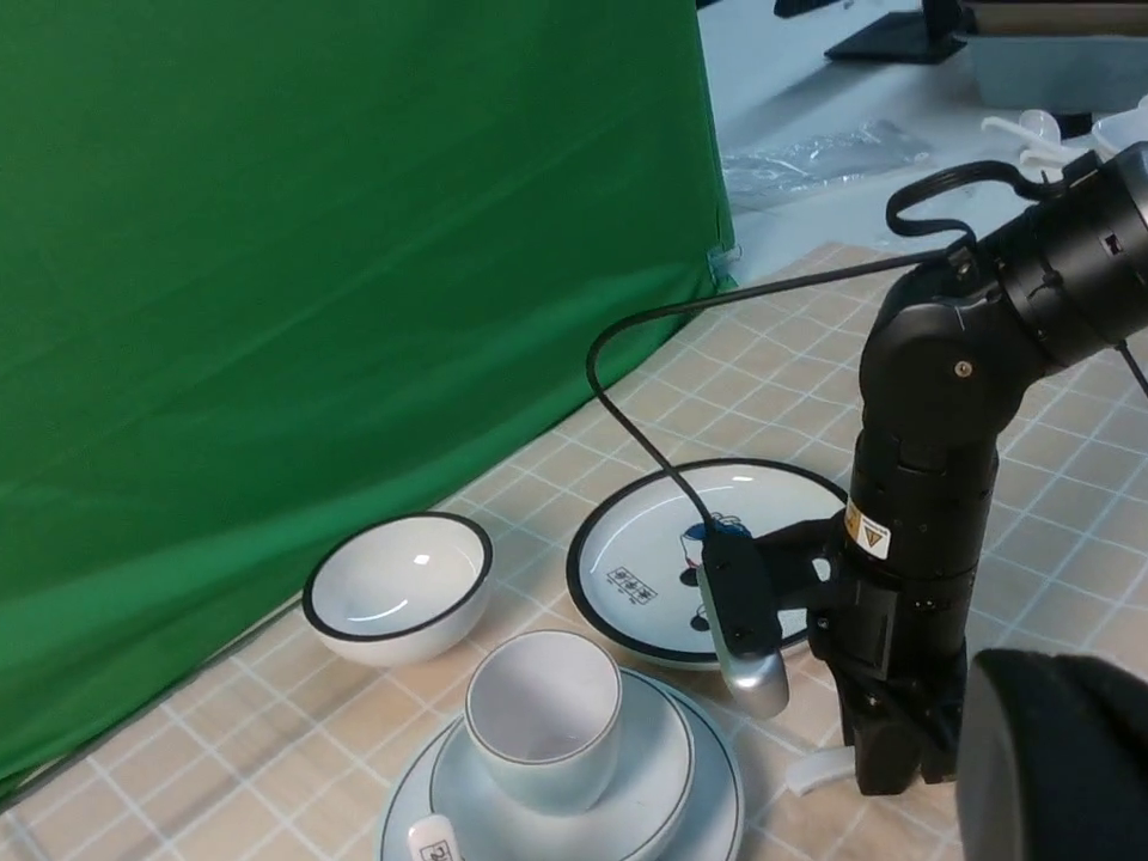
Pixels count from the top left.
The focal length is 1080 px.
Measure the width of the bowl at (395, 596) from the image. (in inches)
4.2 in.

